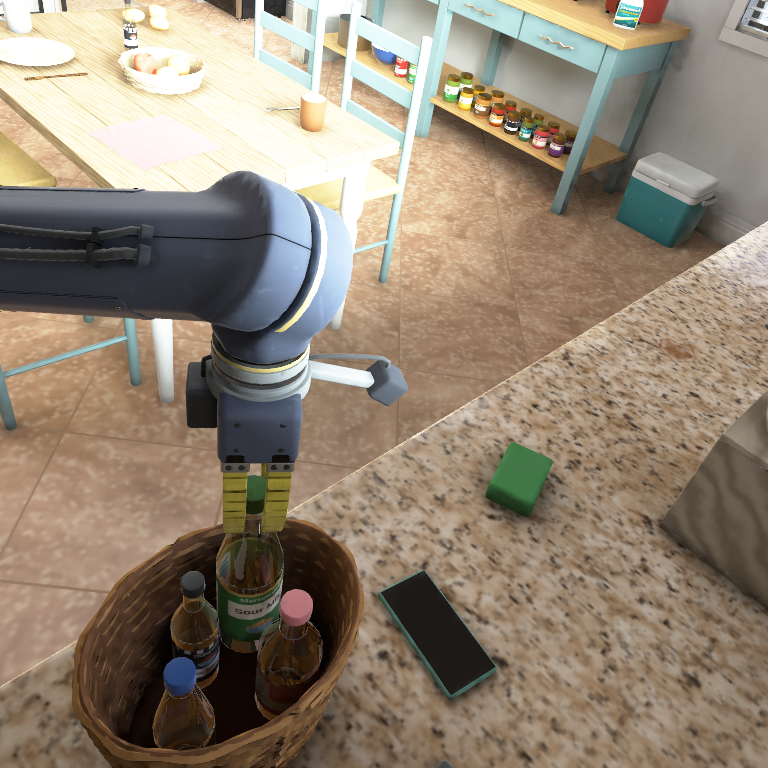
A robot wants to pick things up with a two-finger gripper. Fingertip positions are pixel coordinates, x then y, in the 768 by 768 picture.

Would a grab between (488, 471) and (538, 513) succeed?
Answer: Yes

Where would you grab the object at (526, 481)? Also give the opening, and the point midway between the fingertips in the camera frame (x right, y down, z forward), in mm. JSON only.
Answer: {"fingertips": [[489, 469], [546, 496]], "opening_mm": 87, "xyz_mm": [188, 140, 975]}

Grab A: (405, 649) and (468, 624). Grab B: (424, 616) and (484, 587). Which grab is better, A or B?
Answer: A

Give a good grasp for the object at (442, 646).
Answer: [[403, 651], [465, 615]]

